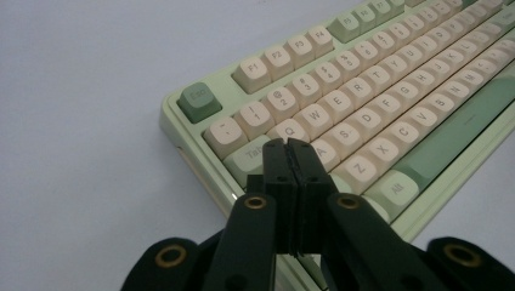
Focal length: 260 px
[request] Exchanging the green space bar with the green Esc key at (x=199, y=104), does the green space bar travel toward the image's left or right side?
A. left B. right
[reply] A. left
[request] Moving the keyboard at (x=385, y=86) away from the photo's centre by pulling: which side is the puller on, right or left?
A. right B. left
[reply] A. right
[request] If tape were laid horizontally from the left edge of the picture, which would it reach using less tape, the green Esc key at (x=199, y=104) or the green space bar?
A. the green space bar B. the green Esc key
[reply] B. the green Esc key
